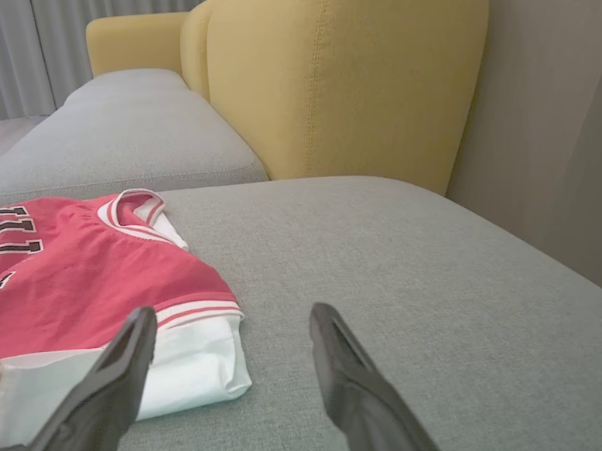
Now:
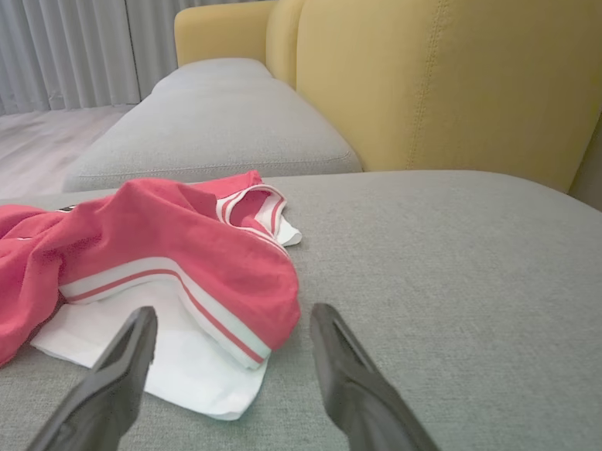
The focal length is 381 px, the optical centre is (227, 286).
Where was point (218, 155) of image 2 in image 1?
[126, 168]
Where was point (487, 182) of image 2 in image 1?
[366, 187]
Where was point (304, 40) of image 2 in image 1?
[212, 53]
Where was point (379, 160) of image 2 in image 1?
[281, 168]
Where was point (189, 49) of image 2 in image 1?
[102, 59]
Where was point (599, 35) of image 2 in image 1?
[457, 50]
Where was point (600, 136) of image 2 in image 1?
[467, 139]
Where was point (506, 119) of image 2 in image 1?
[385, 127]
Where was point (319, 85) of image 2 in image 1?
[228, 97]
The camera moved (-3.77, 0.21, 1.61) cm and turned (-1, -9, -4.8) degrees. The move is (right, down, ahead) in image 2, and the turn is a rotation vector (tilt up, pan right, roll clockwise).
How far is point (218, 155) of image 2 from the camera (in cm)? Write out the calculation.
Match in image 1: (126, 168)
Lens distortion: small
Without the rotation = (126, 168) rotated by (1, 9, 4.8) degrees = (198, 158)
Parallax in x = 198 - 218 = -20 px
Pixels from centre = 198 - 227 = -29 px
Depth = (focal length * move right - pixels from centre * move ahead) / parallax = (381 * (-3.77) - (-29) * 1.61) / (-20) = (-1436.37 - (-46.69)) / (-20) = -1389.68 / (-20) = 69.5 cm
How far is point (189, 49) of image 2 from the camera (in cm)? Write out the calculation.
Match in image 1: (102, 59)
Lens distortion: small
Without the rotation = (102, 59) rotated by (1, 9, 4.8) degrees = (183, 51)
Parallax in x = 183 - 189 = -6 px, too small to triangulate
Depth ~ 265.7 cm
